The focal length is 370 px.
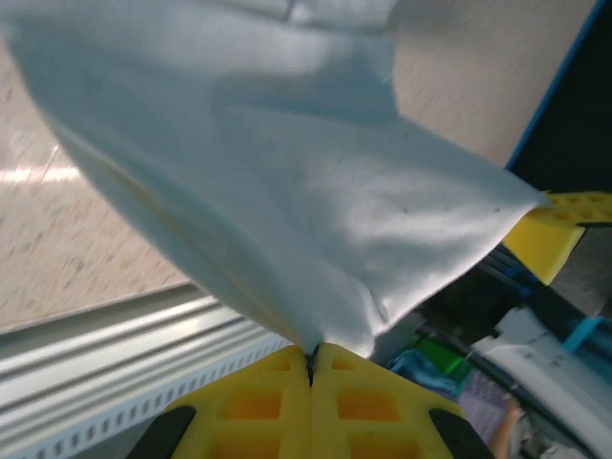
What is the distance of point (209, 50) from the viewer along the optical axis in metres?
0.192

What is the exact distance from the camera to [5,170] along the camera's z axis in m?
0.167

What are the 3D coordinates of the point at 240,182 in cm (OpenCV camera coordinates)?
(-3.3, -2.4, 18.7)

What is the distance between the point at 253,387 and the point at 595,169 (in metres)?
0.738

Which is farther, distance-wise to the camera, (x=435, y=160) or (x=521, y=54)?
(x=521, y=54)

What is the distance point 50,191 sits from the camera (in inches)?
7.24

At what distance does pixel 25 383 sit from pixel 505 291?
0.477m

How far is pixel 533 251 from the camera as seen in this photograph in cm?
19.6

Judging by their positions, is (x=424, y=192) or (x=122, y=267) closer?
(x=424, y=192)

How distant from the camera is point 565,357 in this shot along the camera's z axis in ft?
1.342

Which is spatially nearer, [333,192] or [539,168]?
[333,192]

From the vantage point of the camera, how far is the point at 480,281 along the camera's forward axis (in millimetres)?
458

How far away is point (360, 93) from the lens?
272 mm

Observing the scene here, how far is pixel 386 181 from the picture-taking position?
211mm

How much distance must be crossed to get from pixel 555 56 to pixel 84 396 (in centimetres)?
69.2

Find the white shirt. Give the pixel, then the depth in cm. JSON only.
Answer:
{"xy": [288, 191], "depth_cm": 20.0}

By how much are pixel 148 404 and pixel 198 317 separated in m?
0.096

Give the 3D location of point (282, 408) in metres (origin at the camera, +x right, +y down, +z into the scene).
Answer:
(-0.004, 0.030, 0.063)
